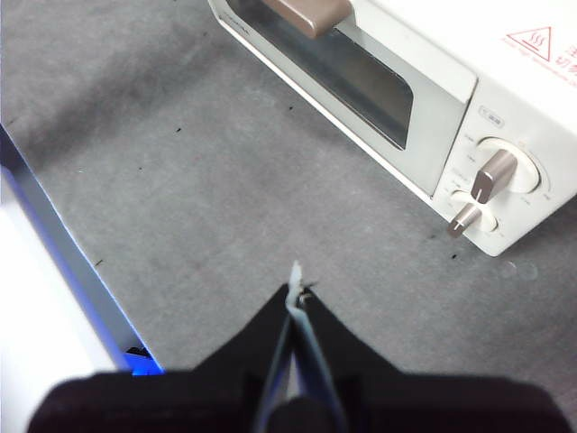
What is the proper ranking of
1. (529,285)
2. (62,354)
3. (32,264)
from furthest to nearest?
1. (32,264)
2. (62,354)
3. (529,285)

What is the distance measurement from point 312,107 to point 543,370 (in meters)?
0.308

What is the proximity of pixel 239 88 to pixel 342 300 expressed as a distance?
25.2 centimetres

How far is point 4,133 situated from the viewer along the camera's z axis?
48.4 centimetres

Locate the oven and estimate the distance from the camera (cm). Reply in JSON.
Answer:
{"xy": [424, 86], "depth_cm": 22.0}

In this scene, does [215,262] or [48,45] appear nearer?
[215,262]

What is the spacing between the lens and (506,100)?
0.584ft

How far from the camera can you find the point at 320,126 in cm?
41.2

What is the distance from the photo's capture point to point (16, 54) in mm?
515

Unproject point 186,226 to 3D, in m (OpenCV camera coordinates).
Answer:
(-0.108, 0.012, 0.401)

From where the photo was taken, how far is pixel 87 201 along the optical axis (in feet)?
1.407

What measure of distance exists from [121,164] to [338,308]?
27.5cm

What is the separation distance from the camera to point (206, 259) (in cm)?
38.7

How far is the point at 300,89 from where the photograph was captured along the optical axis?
15.20 inches

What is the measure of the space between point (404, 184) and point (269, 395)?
29.3 cm

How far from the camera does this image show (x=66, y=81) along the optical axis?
486 mm

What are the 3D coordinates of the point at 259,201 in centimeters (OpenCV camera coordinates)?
(-3.6, -1.3, 39.7)

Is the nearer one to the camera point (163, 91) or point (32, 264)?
point (32, 264)
